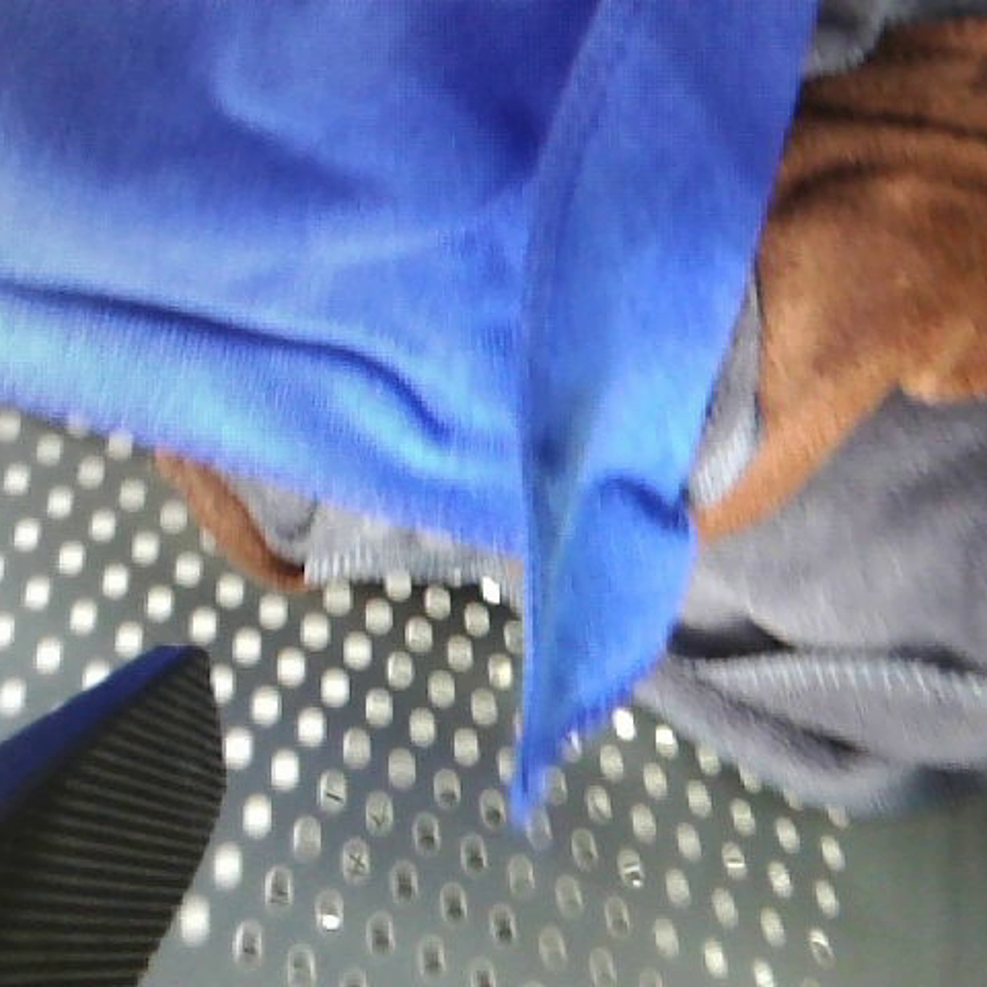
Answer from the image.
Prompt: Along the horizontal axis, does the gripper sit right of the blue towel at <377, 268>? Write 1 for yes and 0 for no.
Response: 1

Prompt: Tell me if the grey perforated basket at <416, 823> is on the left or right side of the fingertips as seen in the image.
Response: left

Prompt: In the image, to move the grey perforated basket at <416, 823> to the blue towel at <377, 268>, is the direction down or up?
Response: up

